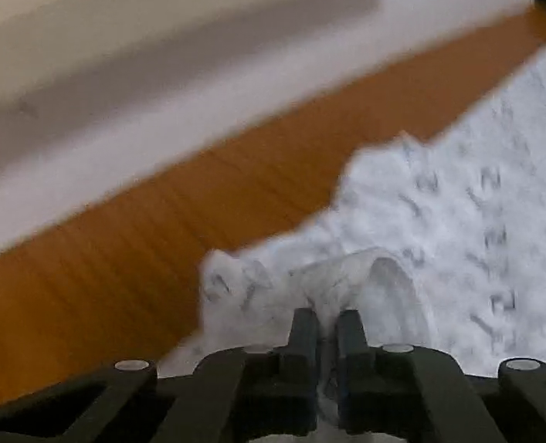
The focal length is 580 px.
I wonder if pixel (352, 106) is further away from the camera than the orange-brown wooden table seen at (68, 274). yes
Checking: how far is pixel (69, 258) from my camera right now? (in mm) 238 mm
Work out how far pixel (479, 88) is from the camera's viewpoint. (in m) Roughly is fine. 0.34 m
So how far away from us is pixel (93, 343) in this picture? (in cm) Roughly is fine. 21 cm
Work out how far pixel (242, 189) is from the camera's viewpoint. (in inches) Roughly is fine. 11 in
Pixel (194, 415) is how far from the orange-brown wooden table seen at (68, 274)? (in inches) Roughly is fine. 7 in
